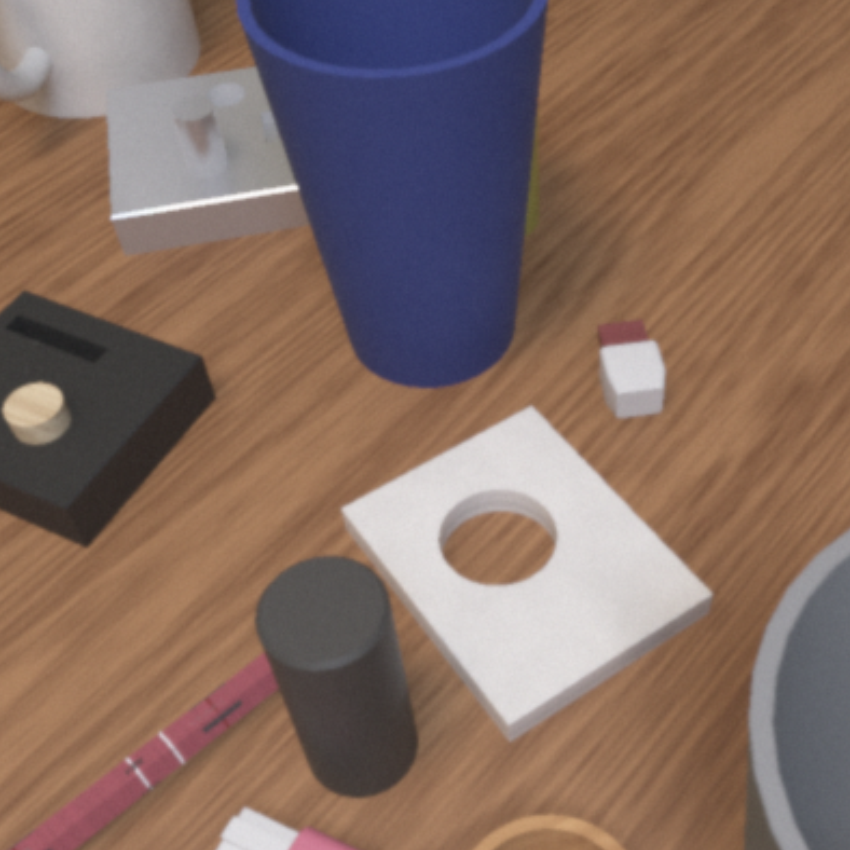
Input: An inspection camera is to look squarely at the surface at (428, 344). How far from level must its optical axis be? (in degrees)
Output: 6
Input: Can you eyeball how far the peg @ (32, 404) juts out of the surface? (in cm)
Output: 0.7
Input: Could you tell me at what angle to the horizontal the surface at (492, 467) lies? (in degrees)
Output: 0
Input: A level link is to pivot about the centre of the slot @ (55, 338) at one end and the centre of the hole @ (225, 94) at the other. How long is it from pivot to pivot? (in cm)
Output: 12.4
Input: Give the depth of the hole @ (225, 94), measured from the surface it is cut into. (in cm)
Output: 0.5
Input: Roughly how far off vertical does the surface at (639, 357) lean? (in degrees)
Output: 90
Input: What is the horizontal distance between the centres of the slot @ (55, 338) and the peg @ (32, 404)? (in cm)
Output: 3.2
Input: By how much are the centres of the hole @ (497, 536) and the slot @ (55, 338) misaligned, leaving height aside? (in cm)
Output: 14.2
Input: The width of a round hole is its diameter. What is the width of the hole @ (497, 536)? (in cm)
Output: 3.0
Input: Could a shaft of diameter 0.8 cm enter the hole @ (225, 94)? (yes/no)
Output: Yes
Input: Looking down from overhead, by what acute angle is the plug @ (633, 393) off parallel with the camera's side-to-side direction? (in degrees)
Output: 84
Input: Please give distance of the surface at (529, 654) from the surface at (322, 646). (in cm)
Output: 7.0
